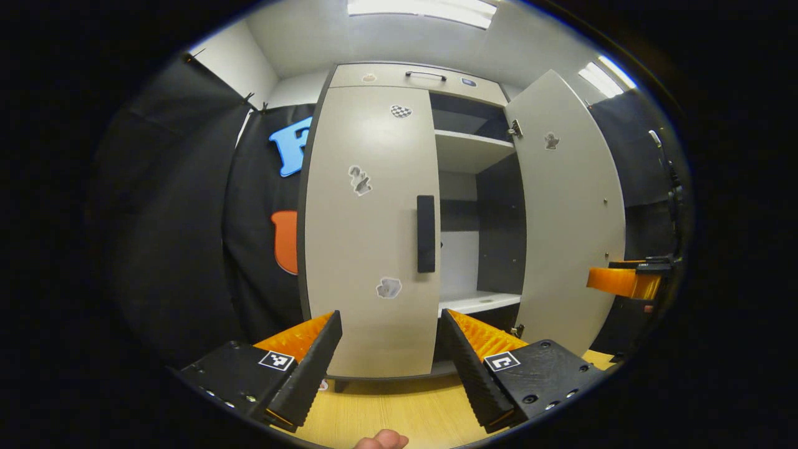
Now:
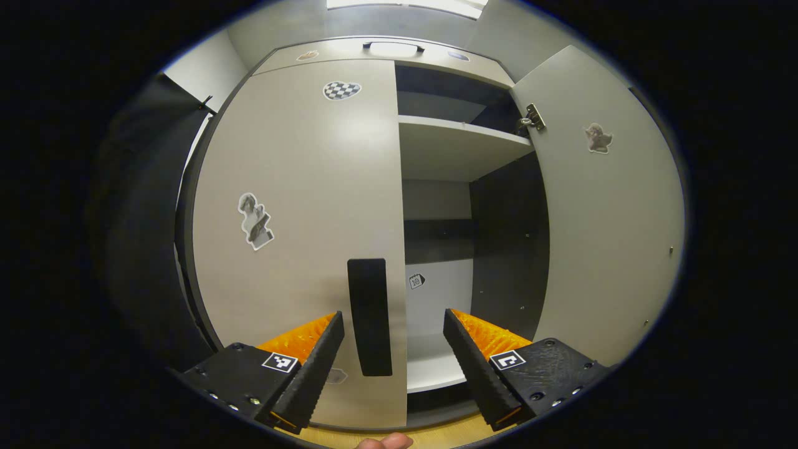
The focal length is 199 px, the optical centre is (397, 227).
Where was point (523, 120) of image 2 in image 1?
[510, 130]
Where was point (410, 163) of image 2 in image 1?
[436, 159]
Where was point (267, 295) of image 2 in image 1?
[364, 220]
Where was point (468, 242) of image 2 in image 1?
[475, 218]
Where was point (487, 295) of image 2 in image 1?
[489, 258]
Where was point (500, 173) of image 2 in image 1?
[497, 167]
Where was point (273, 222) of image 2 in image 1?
[373, 181]
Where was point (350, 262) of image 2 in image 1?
[419, 196]
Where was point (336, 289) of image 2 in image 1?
[405, 216]
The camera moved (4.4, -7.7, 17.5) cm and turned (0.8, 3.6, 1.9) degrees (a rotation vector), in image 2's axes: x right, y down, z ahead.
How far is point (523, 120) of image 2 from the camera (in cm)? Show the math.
In image 1: (510, 130)
Lens distortion: too large to triangulate
Estimated depth ~ 23.6 cm
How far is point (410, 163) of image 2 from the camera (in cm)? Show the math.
In image 1: (436, 159)
Lens distortion: too large to triangulate
Estimated depth ~ 35.2 cm
